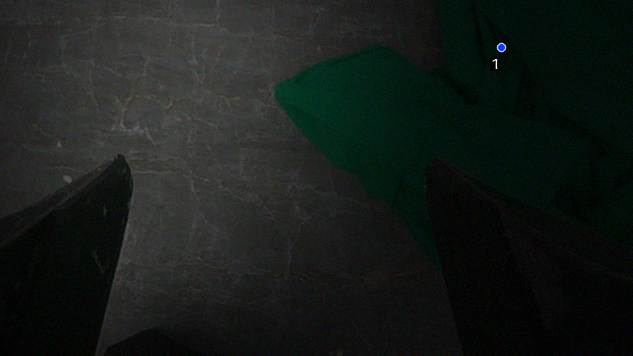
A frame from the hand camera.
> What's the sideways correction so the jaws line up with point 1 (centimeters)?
15.6 to the right
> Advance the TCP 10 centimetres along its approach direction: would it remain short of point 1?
Yes.
